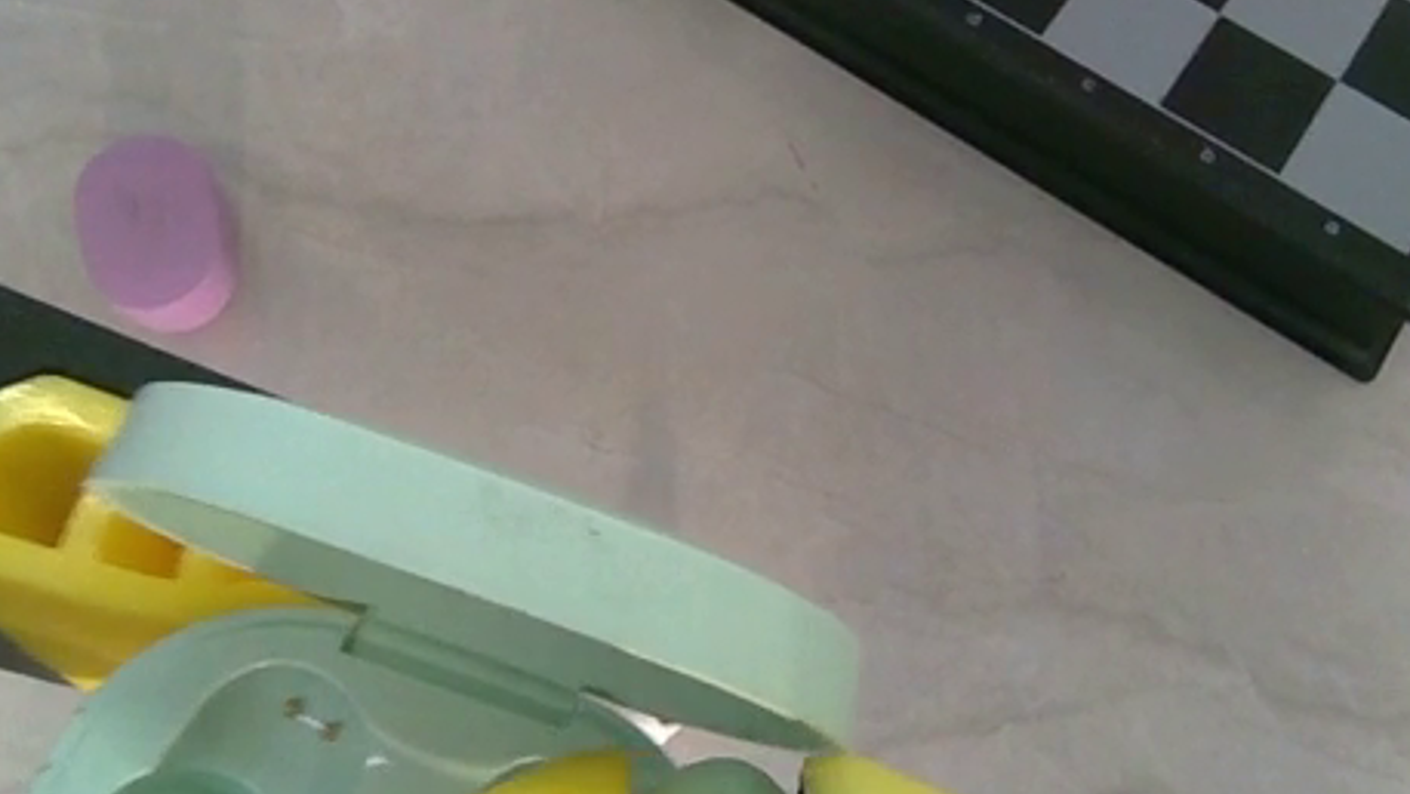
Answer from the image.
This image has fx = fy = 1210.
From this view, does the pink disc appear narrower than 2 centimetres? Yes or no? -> No.
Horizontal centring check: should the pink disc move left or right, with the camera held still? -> Right.
